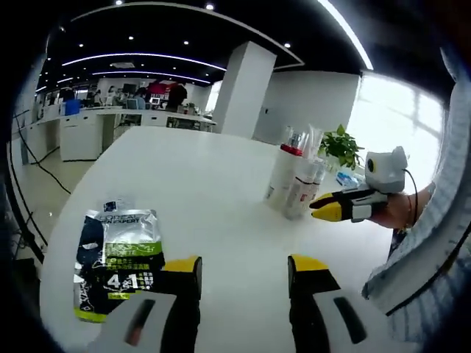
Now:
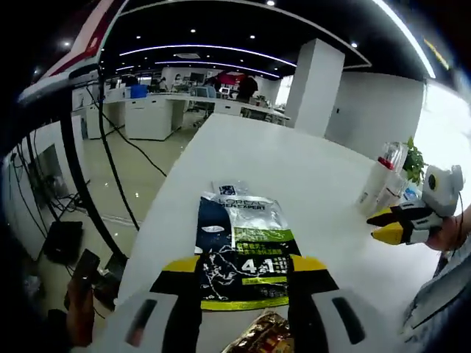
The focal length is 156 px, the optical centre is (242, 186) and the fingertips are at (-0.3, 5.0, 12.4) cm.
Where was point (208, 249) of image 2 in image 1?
[84, 265]
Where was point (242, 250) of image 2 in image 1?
[110, 265]
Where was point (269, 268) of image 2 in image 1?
[133, 284]
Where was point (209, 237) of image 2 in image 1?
[86, 254]
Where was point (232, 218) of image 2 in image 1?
[105, 234]
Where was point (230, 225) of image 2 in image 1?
[103, 241]
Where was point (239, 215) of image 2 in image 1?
[112, 230]
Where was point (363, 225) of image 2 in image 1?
[277, 220]
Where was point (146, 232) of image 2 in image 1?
[49, 251]
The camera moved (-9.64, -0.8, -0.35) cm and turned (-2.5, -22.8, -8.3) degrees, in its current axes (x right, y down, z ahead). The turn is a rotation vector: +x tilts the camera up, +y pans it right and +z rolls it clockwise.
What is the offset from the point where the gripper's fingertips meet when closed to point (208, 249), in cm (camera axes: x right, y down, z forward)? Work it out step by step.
Match in image 1: (84, 265)
Lens distortion: too large to triangulate
Depth: about 14.5 cm
Right of the camera: about -3.4 cm
Down from the camera: about 6.4 cm
Offset = (right, down, depth) - fingertips = (-3.4, 6.4, 14.5) - (-0.3, 5.0, 12.4) = (-3.1, 1.4, 2.1) cm
Between the fingers? no
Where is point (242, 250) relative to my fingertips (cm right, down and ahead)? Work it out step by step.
Match in image 1: (110, 265)
Lens distortion: too large to triangulate
Depth: about 15.4 cm
Right of the camera: about 0.0 cm
Down from the camera: about 6.8 cm
Offset = (right, down, depth) - fingertips = (0.0, 6.8, 15.4) - (-0.3, 5.0, 12.4) = (0.3, 1.8, 3.0) cm
Between the fingers? no
